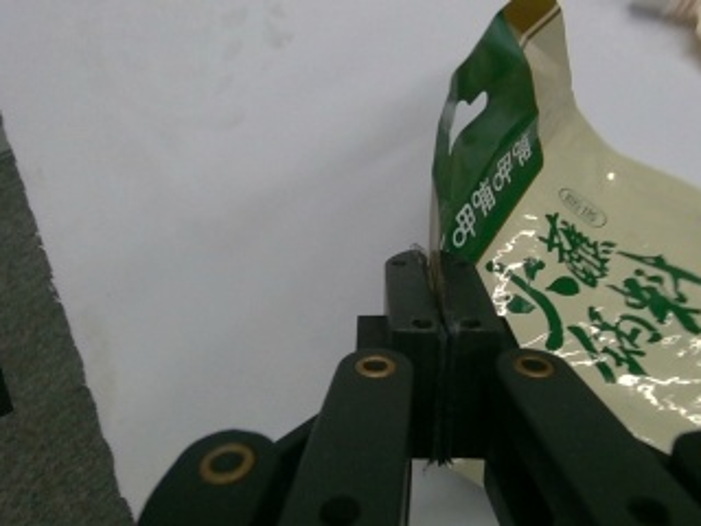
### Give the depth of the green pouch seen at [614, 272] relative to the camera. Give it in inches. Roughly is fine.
Depth: 6 in.

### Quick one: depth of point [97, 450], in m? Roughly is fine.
Maybe 0.75 m.

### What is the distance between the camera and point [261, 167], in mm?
183 mm from the camera.

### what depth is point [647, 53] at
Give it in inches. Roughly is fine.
It's roughly 8 in from the lens.

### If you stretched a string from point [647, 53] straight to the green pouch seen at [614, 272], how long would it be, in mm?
My estimate is 125 mm.

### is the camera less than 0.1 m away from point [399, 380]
Yes

